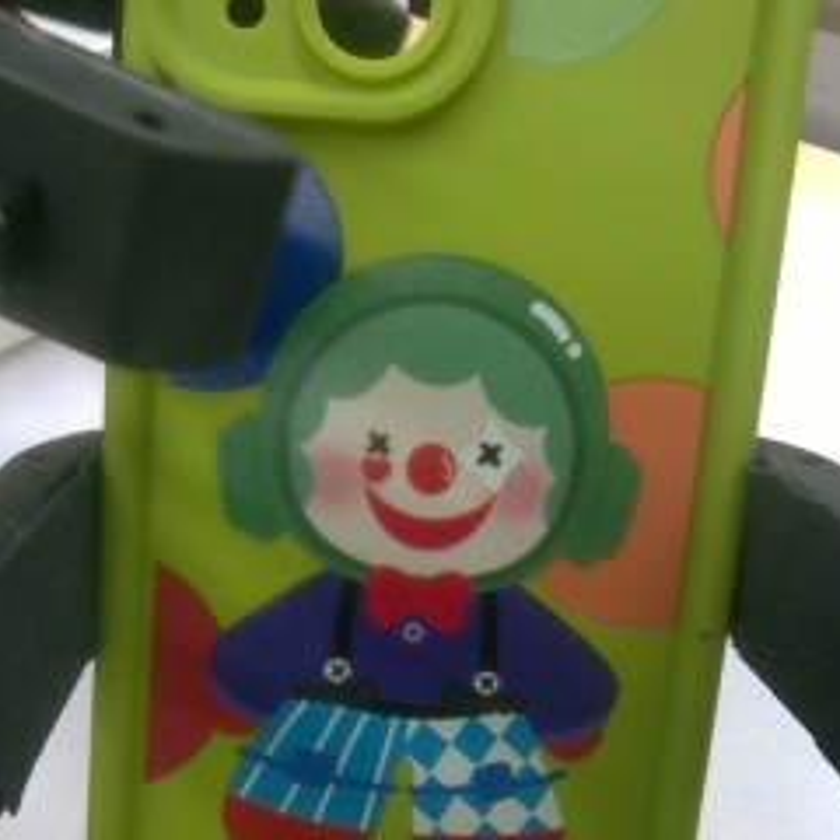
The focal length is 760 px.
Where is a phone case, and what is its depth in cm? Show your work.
Position in the image: (421, 502)
Edge pixels: (110, 406), (753, 431)
Size in pixels = √((753 − 110)² + (431 − 406)²) = 643 px
Real size ≈ 6.5 cm
Distance from the camera = focal length × real size ÷ size in pixels = 760 × 6.5 ÷ 643 = 7.7 cm
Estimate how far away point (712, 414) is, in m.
0.076
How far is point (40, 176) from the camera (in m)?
0.054
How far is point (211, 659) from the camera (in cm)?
8.1
